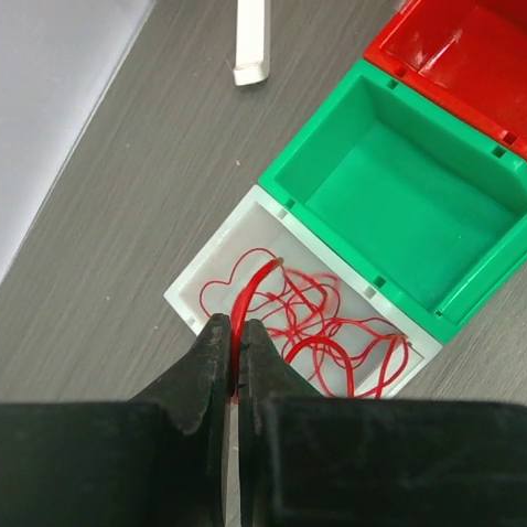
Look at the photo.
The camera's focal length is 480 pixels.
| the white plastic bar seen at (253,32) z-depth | 18.3 inches |
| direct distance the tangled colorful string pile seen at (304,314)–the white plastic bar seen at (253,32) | 11.0 inches |
